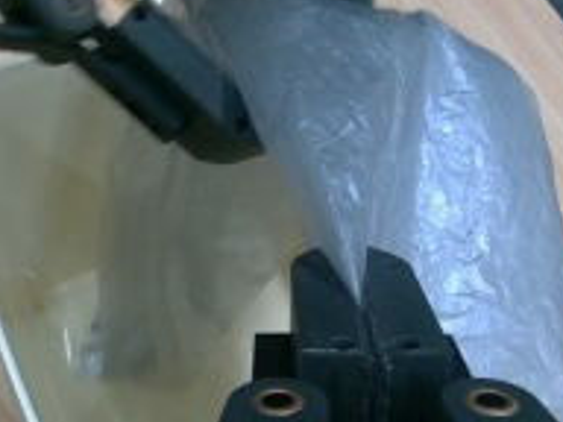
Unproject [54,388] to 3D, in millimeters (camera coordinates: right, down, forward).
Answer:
(-102, 80, 282)

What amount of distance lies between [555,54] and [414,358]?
0.489 metres

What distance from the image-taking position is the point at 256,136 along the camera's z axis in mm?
119

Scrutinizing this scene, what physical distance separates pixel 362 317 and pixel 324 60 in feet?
0.185

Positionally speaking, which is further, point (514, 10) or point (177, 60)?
point (514, 10)

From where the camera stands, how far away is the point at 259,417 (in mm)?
66

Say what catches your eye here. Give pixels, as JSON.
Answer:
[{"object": "film", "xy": [429, 139]}]

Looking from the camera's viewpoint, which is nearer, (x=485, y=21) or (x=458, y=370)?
(x=458, y=370)

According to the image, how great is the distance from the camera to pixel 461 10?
0.506 m

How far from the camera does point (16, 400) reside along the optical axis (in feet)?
0.919

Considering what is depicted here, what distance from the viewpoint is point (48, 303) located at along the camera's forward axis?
30.2 cm

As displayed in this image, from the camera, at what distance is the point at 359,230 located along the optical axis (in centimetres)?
10.2

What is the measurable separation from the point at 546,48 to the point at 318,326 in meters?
0.487

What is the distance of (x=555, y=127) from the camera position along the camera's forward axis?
45.4 centimetres

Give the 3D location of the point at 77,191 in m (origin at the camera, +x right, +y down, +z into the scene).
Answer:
(-0.084, -0.008, 0.266)

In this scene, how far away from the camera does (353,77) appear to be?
0.397ft

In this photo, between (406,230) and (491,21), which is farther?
(491,21)

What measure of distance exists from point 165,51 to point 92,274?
0.231 meters
